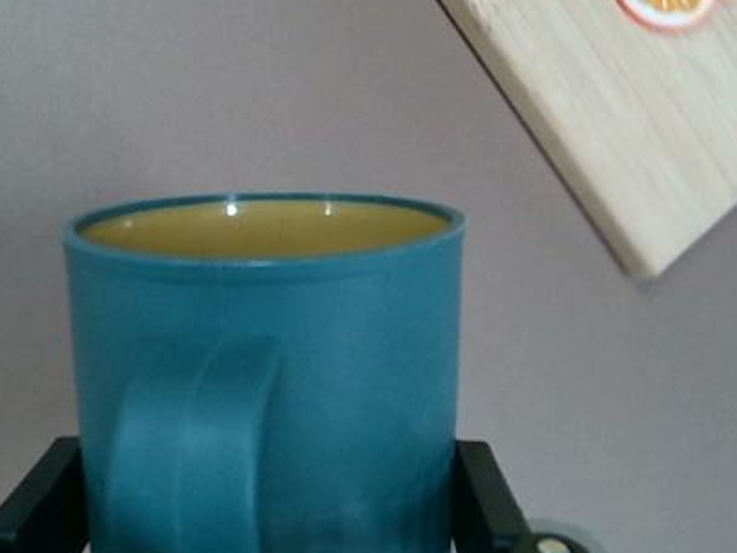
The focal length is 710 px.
[INFO] the cup seen at (x=263, y=380) vs the point at (x=393, y=210) farther: the point at (x=393, y=210)
[INFO] camera-to-point at (x=498, y=513) distance: 5.0 in
[INFO] the point at (x=373, y=291) or the point at (x=352, y=137) in front: the point at (x=373, y=291)
[INFO] the point at (x=53, y=181) distance from lens: 10.2 in
[INFO] the cup seen at (x=263, y=380) to the point at (x=274, y=345) straight line: 0.2 in
[INFO] estimated depth of the point at (x=274, y=345): 4.1 in
